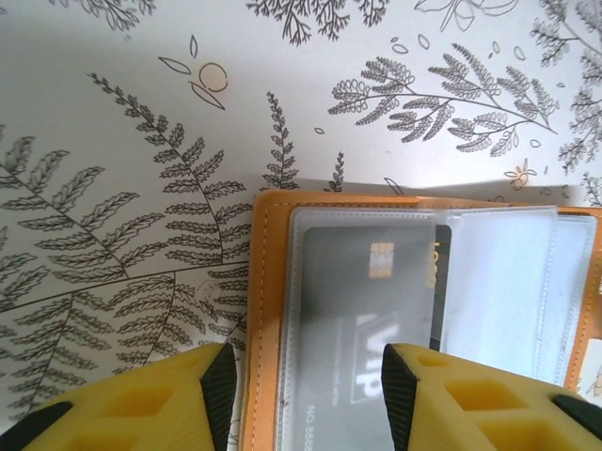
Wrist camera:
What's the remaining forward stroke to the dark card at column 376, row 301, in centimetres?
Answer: 2.5 centimetres
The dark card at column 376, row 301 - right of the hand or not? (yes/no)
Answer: yes
